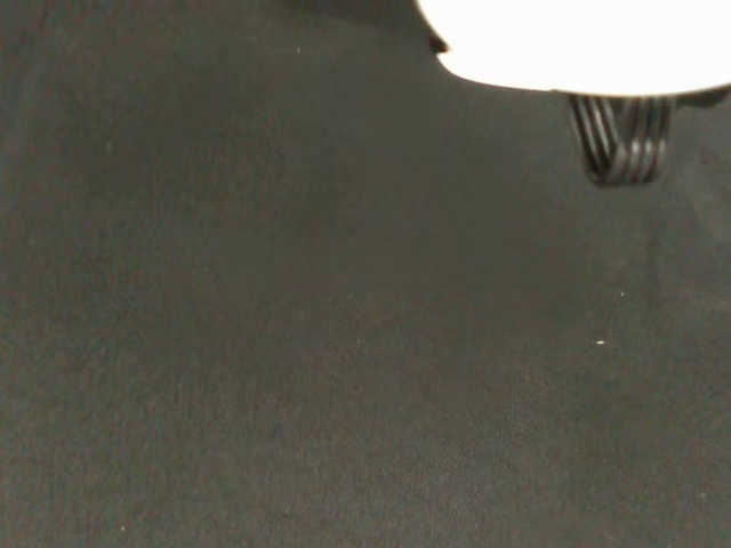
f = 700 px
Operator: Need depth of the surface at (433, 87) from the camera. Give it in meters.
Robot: 0.251 meters.
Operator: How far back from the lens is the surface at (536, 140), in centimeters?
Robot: 24.8 centimeters.
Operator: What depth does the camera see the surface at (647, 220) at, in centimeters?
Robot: 24.3 centimeters.
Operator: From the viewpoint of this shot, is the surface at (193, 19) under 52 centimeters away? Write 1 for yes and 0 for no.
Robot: 1
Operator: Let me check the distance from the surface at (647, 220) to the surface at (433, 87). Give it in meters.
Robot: 0.088 meters.
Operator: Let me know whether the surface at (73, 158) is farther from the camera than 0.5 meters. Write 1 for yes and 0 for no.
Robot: 0
